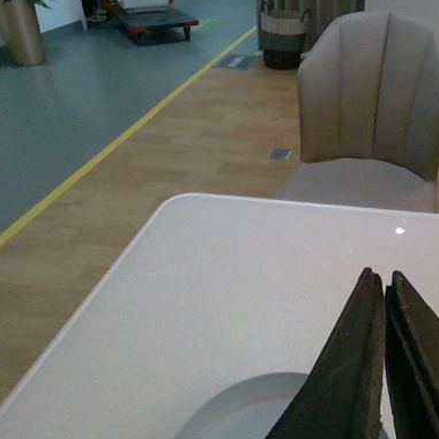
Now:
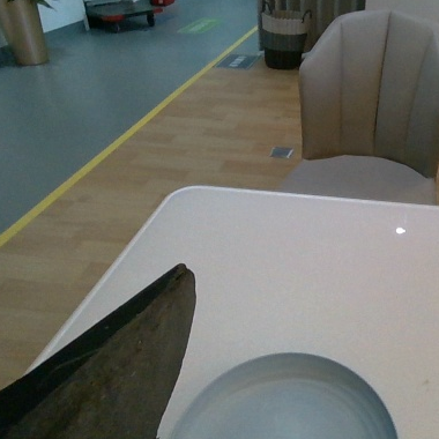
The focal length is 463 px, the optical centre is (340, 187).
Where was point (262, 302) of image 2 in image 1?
[257, 316]
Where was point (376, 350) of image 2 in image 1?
hidden
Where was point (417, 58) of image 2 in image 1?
[417, 60]
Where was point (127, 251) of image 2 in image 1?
[119, 262]
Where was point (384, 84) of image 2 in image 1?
[383, 87]
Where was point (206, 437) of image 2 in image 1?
out of view
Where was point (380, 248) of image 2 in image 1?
[379, 259]
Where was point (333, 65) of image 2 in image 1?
[331, 67]
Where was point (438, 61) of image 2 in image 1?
[438, 64]
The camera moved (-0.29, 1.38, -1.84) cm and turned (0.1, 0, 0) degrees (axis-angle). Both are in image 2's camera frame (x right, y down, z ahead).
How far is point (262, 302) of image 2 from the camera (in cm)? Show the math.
Match in image 1: (257, 316)
Lens distortion: small
Without the rotation = (257, 316) rotated by (-0.1, 0, 0) degrees = (257, 317)
Parallax in y = 317 - 302 = 15 px
Pixels from centre = 317 - 187 = 130 px
Depth = (focal length × move down - pixels from centre × move ahead) / parallax = (463 × 1.38 - 130 × (-1.84)) / 15 = (638.94 - (-239.2)) / 15 = 878.14 / 15 = 58.5 cm
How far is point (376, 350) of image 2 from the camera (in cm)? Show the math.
Match in image 1: hidden, so can't triangulate
Estimated depth ≈ 51.2 cm
